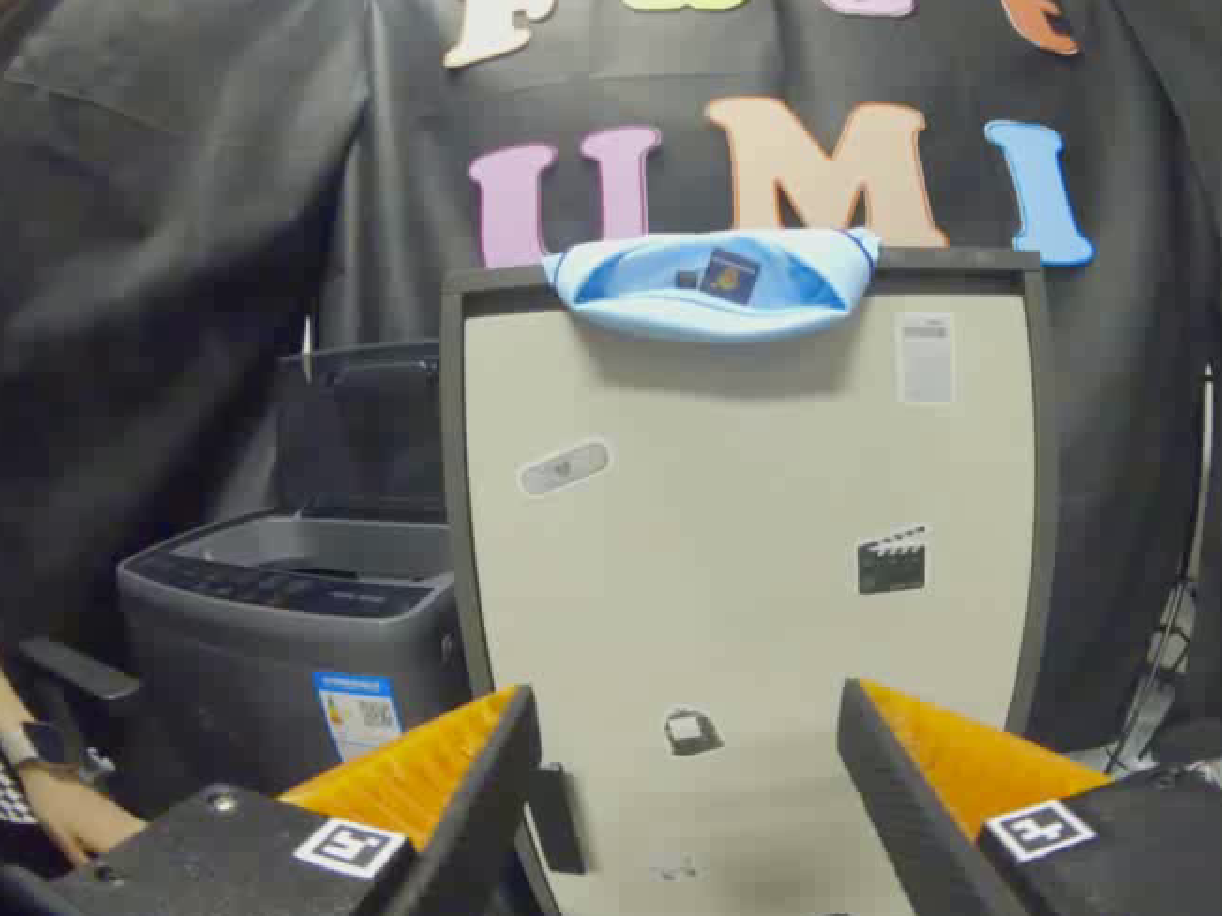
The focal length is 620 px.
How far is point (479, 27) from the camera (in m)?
0.77
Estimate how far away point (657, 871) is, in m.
0.33
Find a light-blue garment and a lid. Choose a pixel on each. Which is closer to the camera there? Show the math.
Light-blue garment: pixel (616, 278), depth ≈ 30.6 cm
Lid: pixel (357, 460), depth ≈ 63.9 cm
Compare the depths: 30.6 < 63.9
Closer to the camera: light-blue garment
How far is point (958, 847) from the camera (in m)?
0.07
